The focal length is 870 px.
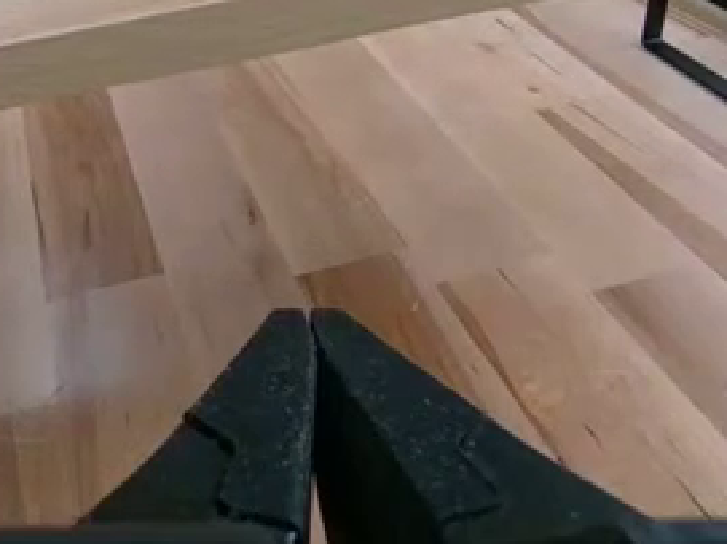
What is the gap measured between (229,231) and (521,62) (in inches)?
7.33

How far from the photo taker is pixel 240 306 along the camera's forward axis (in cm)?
30.4

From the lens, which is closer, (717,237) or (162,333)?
(162,333)

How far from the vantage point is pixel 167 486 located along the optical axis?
0.063m

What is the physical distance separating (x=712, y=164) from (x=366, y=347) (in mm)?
312

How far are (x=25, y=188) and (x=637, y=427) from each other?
0.254m

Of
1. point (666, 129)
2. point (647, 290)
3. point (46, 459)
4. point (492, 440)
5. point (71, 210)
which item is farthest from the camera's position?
point (666, 129)

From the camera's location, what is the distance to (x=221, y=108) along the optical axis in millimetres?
409

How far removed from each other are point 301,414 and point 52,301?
0.831ft

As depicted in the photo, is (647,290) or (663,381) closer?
(663,381)

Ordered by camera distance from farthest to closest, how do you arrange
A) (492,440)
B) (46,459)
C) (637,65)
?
(637,65) → (46,459) → (492,440)

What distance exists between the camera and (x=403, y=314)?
11.88 inches

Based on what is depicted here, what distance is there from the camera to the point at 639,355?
0.949ft

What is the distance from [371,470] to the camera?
0.077m

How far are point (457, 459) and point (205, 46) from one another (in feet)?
0.327

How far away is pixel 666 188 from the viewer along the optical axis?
35.7 centimetres

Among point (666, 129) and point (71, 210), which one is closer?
point (71, 210)

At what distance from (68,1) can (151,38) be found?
0.063 feet

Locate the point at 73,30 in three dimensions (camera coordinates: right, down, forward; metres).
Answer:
(-0.048, -0.040, 0.138)

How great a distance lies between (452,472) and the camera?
0.068m

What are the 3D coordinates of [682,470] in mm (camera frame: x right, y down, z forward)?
(84, 53, 256)

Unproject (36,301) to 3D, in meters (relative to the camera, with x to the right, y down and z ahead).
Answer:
(-0.120, 0.011, 0.306)

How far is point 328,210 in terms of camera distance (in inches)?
13.65
